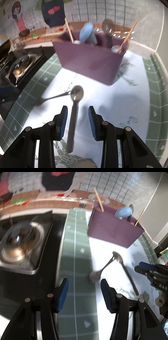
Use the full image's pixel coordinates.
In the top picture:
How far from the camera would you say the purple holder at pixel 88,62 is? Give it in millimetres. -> 178 millimetres.
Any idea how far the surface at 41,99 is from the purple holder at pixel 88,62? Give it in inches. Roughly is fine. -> 6 inches.
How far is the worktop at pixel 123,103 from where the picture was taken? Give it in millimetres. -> 173 millimetres.
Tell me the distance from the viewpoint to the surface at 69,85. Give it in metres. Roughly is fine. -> 0.22 metres.
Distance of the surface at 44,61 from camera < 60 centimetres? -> Yes.
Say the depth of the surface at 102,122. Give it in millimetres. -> 77 millimetres.
